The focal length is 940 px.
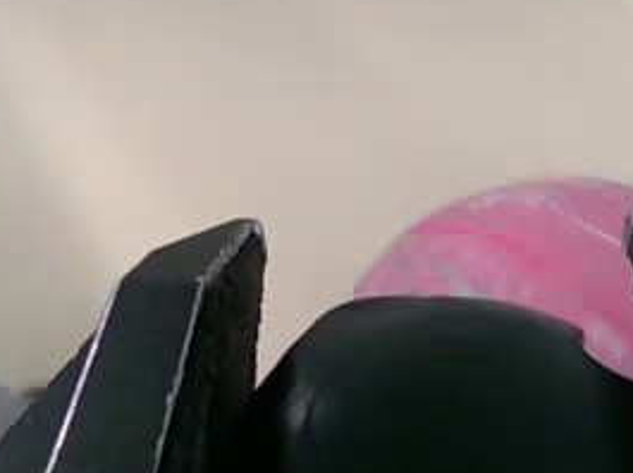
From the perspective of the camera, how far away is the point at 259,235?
93 mm

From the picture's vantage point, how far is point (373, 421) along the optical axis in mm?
73

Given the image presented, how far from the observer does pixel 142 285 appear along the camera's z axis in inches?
2.97

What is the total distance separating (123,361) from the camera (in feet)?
0.222

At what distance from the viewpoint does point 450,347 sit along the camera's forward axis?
79 mm

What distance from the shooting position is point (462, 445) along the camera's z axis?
2.79 inches

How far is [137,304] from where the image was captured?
7.3 centimetres

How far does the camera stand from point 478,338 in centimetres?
8.0

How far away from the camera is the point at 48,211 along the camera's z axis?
1.813ft
